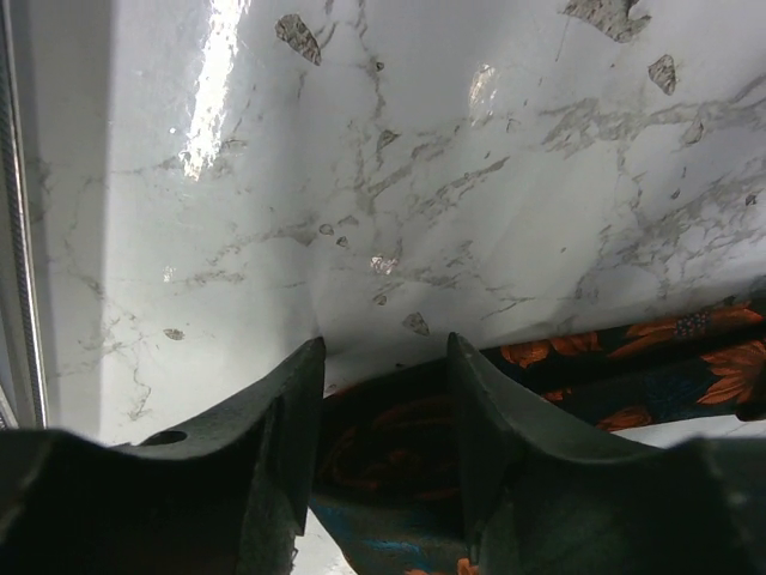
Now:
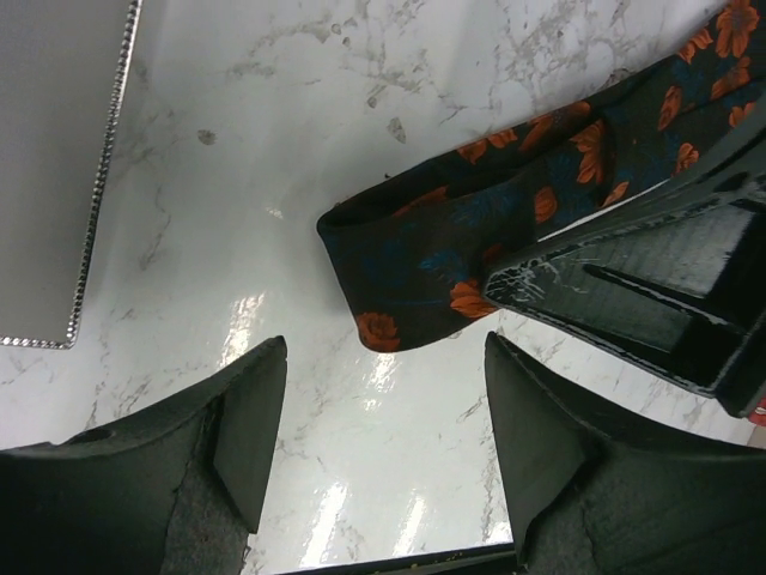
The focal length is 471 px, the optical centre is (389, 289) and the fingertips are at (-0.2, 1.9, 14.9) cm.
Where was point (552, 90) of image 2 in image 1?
[707, 272]
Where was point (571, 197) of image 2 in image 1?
[680, 414]
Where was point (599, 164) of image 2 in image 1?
[748, 387]
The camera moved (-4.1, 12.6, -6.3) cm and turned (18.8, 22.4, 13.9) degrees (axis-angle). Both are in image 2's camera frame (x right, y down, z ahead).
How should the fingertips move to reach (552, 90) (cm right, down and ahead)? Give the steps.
In image 1: (707, 272)
Lens distortion: small
Without the rotation = (707, 272) rotated by (-18.8, -22.4, -13.9) degrees = (496, 375)
Disparity in y = 375 - 90 = 285 px
Pixels from centre = 375 - 289 = 86 px
Depth = (focal length * move down - pixels from centre * move ahead) / disparity = (471 * 12.6 - 86 * (-6.3)) / 285 = (5934.6 - (-541.8)) / 285 = 6476.4 / 285 = 22.7 cm
Right of the camera = (x - centre x) * depth / focal length = (552 - 389) * 22.7 / 471 = 7.9 cm
Down from the camera = (y - centre y) * depth / focal length = (90 - 289) * 22.7 / 471 = -9.6 cm
From the fingertips = (right, down, depth) - fingertips = (7.9, -9.6, 22.7) - (-0.2, 1.9, 14.9) = (8.1, -11.5, 7.8) cm
Would closing now pinch that exact spot? no
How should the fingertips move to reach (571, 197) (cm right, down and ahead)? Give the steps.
In image 1: (680, 414)
Lens distortion: small
Without the rotation = (680, 414) rotated by (-18.8, -22.4, -13.9) degrees = (523, 511)
Disparity in y = 511 - 197 = 314 px
Pixels from centre = 511 - 289 = 222 px
Depth = (focal length * move down - pixels from centre * move ahead) / disparity = (471 * 12.6 - 222 * (-6.3)) / 314 = (5934.6 - (-1398.6)) / 314 = 7333.2 / 314 = 23.4 cm
Right of the camera = (x - centre x) * depth / focal length = (571 - 389) * 23.4 / 471 = 9.0 cm
Down from the camera = (y - centre y) * depth / focal length = (197 - 289) * 23.4 / 471 = -4.6 cm
From the fingertips = (right, down, depth) - fingertips = (9.0, -4.6, 23.4) - (-0.2, 1.9, 14.9) = (9.2, -6.5, 8.5) cm
Would closing now pinch that exact spot? no
